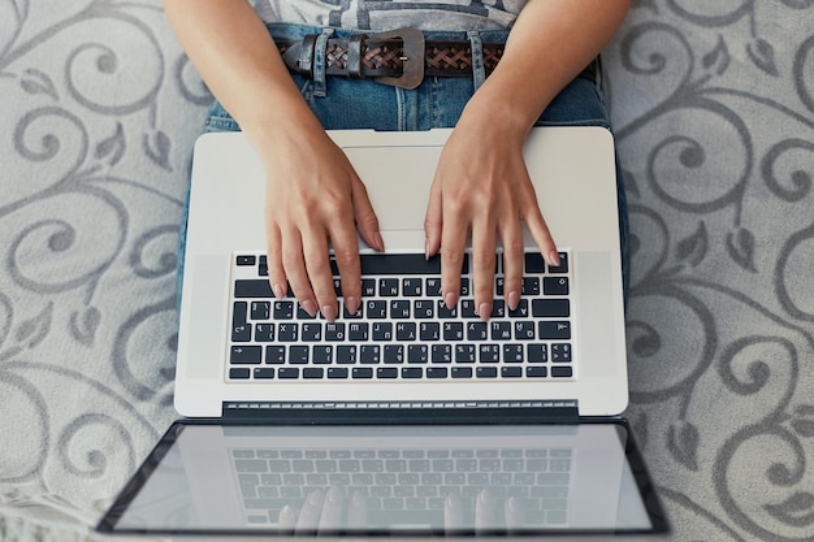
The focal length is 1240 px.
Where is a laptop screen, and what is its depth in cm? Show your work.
Pixel: (390, 480)
Edges: (129, 484), (648, 480)
Apparent span = sqrt((648 - 129)^2 + (484 - 480)^2) = 519 px
Actual span ≈ 37.7 cm
Depth = focal length * actual span / apparent span = 1240 * 37.7 / 519 = 90.1 cm
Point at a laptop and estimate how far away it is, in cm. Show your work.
Pixel: (398, 372)
Edges: (176, 399), (624, 345)
Apparent span = sqrt((624 - 176)^2 + (399 - 345)^2) = 451 px
Actual span ≈ 36.2 cm
Depth = focal length * actual span / apparent span = 1240 * 36.2 / 451 = 99.5 cm
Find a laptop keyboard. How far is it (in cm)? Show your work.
Pixel: (403, 326)
Edges: (232, 329), (570, 324)
Apparent span = sqrt((570 - 232)^2 + (329 - 324)^2) = 338 px
Actual span ≈ 27.3 cm
Depth = focal length * actual span / apparent span = 1240 * 27.3 / 338 = 100.2 cm
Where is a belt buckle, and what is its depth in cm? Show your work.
Pixel: (406, 59)
Edges: (405, 87), (407, 27)
Apparent span = sqrt((407 - 405)^2 + (87 - 27)^2) = 60 px
Actual span ≈ 5.2 cm
Depth = focal length * actual span / apparent span = 1240 * 5.2 / 60 = 107.5 cm
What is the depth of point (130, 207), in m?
1.213
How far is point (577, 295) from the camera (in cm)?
100.5
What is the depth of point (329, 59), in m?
1.095
